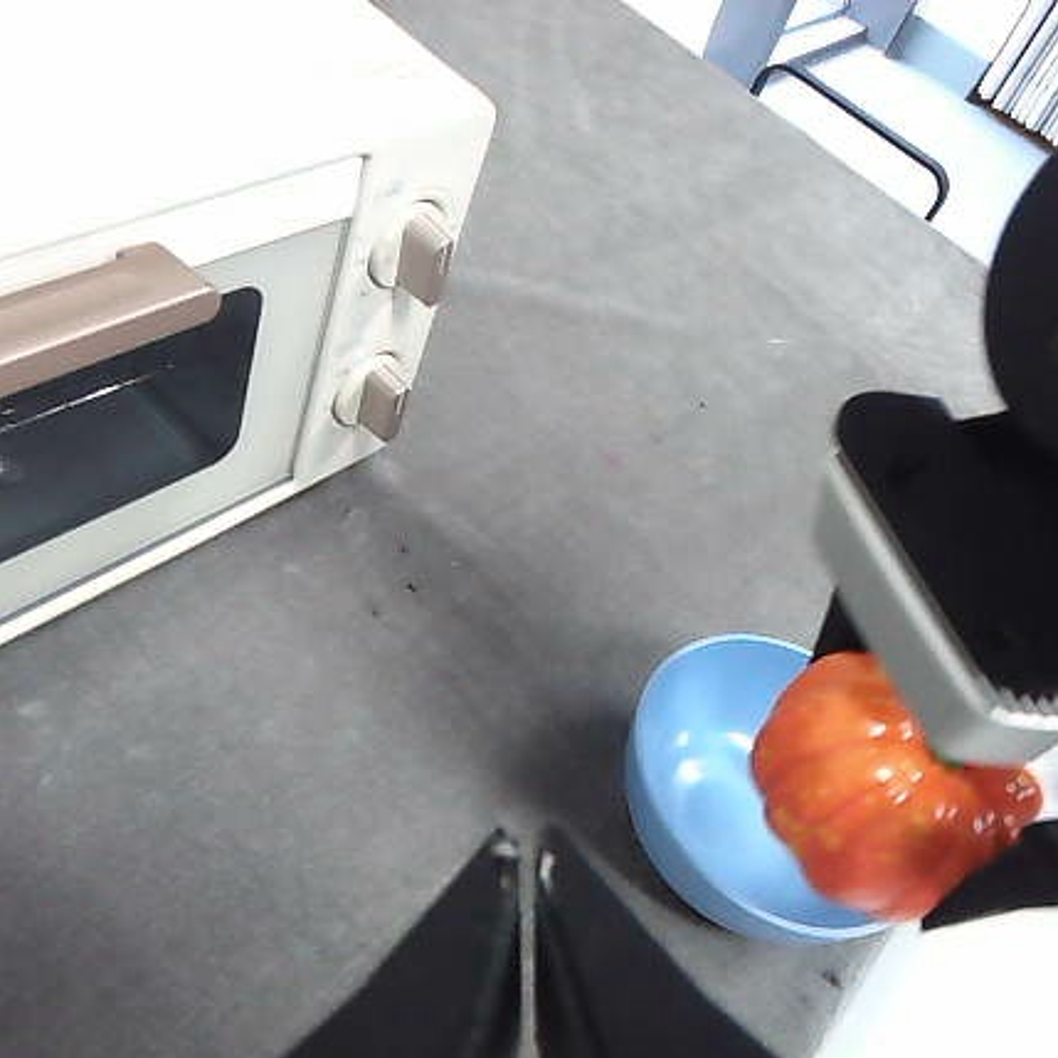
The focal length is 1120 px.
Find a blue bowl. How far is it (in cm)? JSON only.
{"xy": [711, 691], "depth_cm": 50.5}
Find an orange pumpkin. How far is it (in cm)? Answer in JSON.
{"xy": [886, 824], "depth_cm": 26.7}
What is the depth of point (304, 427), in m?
0.47
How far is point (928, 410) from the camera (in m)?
0.25
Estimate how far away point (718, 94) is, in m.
0.95
